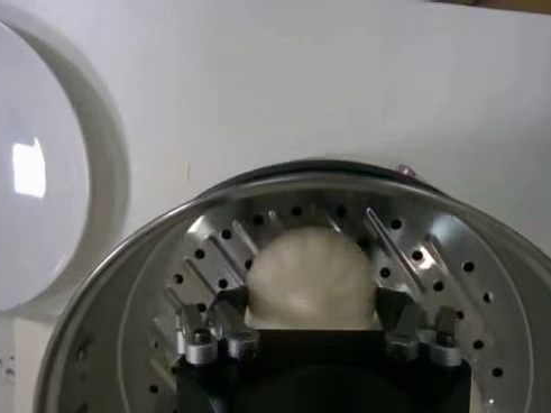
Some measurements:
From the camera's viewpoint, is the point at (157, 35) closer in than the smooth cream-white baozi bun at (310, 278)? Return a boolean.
false

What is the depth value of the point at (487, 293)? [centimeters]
It's 22.8 cm away.

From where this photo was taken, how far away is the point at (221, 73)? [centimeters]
Roughly 36.4 cm.

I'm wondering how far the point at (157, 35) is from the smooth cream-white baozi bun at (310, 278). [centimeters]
That's roughly 28.5 cm.

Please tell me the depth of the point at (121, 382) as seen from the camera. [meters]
0.254 m or so.

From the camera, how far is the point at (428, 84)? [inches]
It's roughly 13.7 in from the lens.

